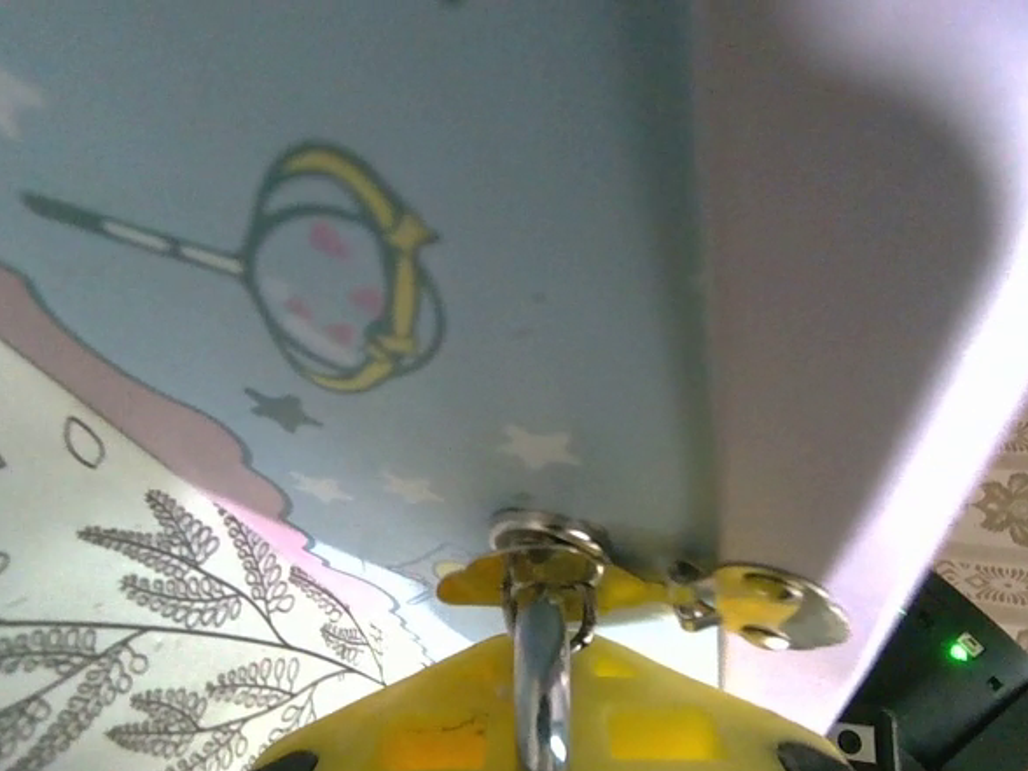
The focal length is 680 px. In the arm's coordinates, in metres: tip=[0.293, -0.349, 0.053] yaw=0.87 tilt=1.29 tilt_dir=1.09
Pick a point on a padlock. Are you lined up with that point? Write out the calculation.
Padlock: pixel (541, 616)
Going straight down, the gripper lands at: (318, 633)
Error right in the image ≈ -0.020 m, after correcting for the viewing angle (in raw pixels, the point is right of the landing spot)
Error up in the image ≈ 0.020 m
Image right, in the arm's axes = (cos(yaw), sin(yaw)) = (cos(0.87), sin(0.87)) = (0.645, 0.764)
Image up, in the arm's axes = (-sin(yaw), cos(yaw)) = (-0.764, 0.645)
Move = error right × image right + error up × image up = -0.020 × (0.645, 0.764) + 0.020 × (-0.764, 0.645) = (-0.028, -0.002) m
New position = tip + move = (0.293, -0.349) + (-0.028, -0.002) = (0.265, -0.351) m
Length of the move = √((-0.028)² + (-0.002)²) = 0.028 m
Lined up (within 0.02 m)? 0.028 ≥ 0.02, so no
